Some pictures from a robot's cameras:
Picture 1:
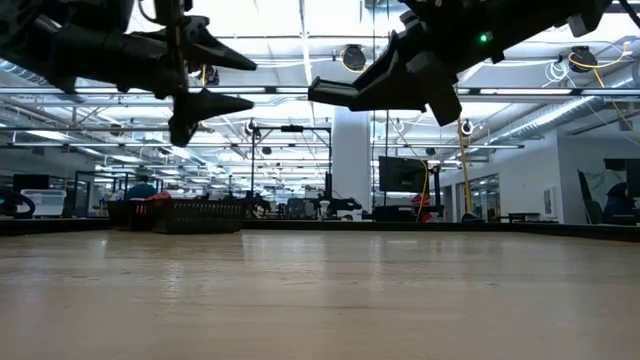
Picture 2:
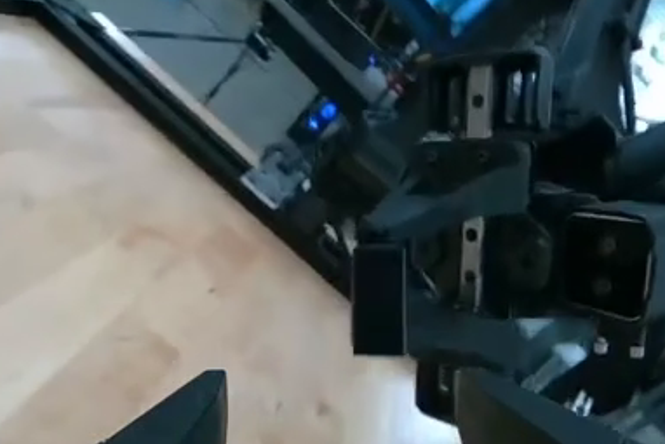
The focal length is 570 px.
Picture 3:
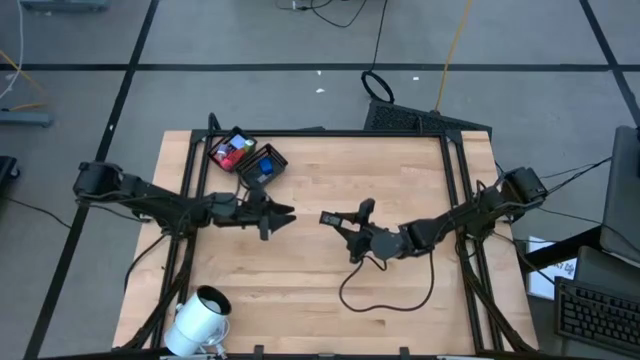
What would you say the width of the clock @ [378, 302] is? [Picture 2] 1.6 centimetres
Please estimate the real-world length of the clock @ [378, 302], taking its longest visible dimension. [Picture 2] 3.3 centimetres
